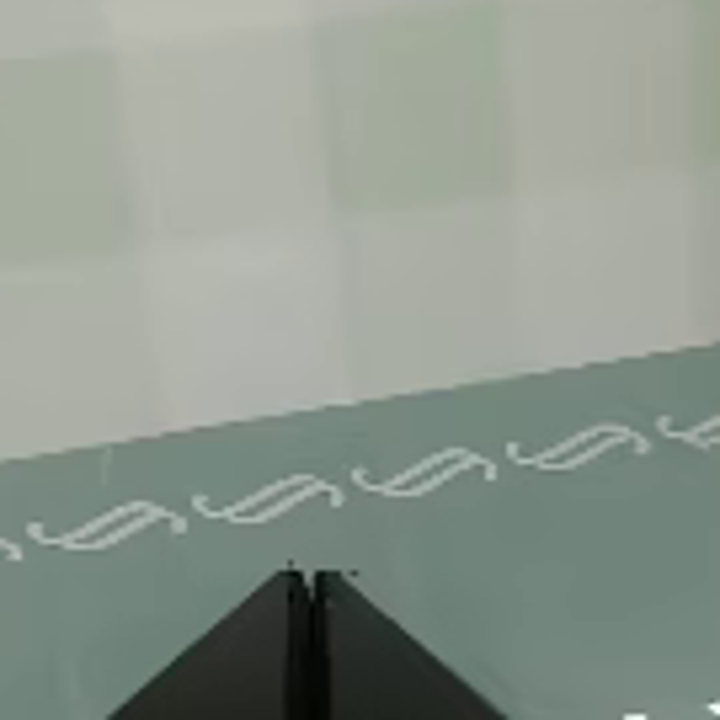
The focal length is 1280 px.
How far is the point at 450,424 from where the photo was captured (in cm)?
27.7

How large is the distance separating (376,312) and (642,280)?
0.191ft

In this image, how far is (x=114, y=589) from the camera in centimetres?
27.3

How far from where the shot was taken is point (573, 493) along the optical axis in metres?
0.286

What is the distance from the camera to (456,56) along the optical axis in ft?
0.849

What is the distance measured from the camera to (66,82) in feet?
0.810

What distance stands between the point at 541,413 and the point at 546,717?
7.5cm

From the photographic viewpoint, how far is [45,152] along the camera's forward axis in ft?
0.818

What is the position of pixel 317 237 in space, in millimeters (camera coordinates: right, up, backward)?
(-9, 25, -262)

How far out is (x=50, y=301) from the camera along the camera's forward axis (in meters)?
0.256

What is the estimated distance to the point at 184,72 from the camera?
25.0cm

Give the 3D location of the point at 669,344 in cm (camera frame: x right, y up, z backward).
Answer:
(6.7, 0.3, -28.1)

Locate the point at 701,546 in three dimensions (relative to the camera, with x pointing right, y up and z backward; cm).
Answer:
(7.8, -4.3, -29.5)

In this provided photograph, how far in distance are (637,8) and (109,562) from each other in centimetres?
15.8

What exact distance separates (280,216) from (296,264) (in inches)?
0.41

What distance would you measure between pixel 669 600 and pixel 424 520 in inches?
2.48

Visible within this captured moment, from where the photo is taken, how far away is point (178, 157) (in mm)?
254

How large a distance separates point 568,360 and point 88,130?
0.364ft
